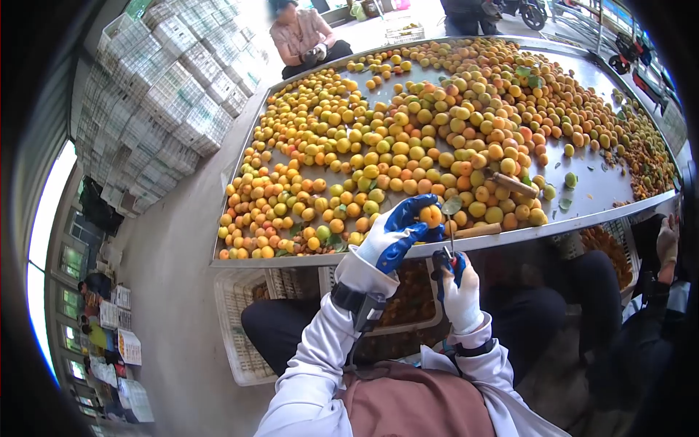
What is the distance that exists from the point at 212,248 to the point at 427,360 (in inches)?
30.01

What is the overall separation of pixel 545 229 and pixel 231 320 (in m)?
1.164

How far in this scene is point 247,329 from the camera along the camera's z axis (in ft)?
1.474

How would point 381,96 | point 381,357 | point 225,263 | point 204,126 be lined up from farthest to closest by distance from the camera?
point 204,126
point 381,96
point 381,357
point 225,263

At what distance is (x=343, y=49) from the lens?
106.2 centimetres

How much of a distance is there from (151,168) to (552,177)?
9.933 ft

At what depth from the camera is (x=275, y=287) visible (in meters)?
0.791

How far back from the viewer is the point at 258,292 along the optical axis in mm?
1054

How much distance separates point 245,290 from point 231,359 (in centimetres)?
39.5

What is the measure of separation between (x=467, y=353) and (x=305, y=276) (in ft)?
2.765

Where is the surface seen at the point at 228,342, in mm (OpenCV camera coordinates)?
(-546, 525, 712)

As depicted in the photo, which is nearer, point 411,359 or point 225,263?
point 411,359

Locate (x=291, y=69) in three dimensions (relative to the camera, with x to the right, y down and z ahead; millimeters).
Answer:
(-397, -893, 1077)

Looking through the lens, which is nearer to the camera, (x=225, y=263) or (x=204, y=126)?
(x=225, y=263)

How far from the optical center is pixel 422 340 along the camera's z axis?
2.416 feet

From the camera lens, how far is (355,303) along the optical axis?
33.6 cm

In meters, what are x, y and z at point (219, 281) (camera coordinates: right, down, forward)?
(-0.641, 0.293, 0.855)

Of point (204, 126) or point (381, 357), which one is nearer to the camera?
point (381, 357)

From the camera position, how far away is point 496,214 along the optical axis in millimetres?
433

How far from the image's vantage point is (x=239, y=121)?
1900 mm

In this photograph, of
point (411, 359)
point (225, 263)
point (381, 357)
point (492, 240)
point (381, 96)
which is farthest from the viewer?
point (381, 96)

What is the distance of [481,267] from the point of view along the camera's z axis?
0.684 m

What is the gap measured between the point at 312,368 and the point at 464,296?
0.894ft
